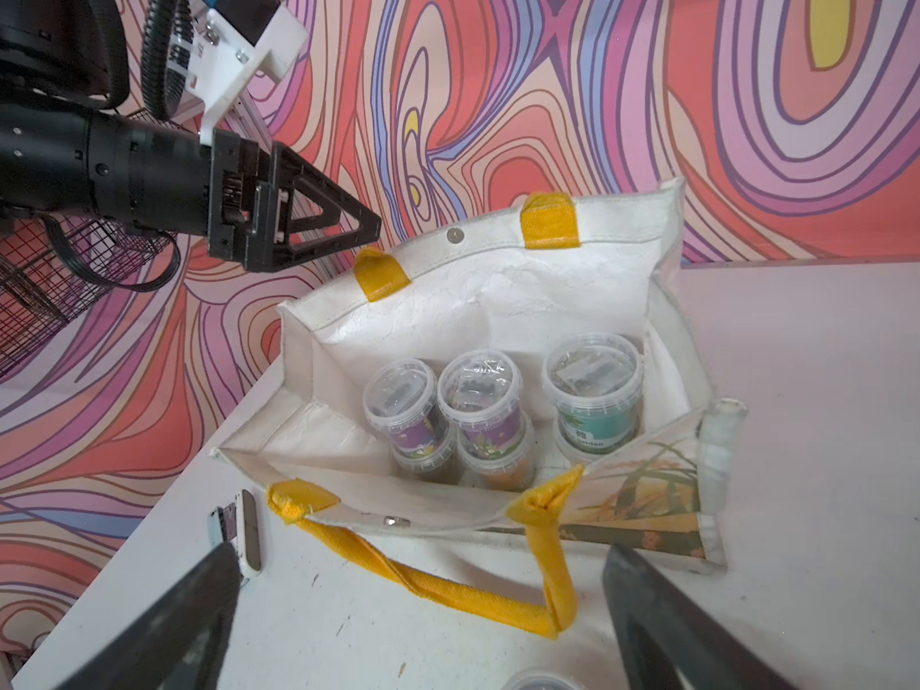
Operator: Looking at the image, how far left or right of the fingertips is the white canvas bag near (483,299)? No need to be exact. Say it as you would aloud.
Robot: right: five centimetres
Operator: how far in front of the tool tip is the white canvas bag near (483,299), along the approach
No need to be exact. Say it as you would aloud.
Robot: twenty-seven centimetres
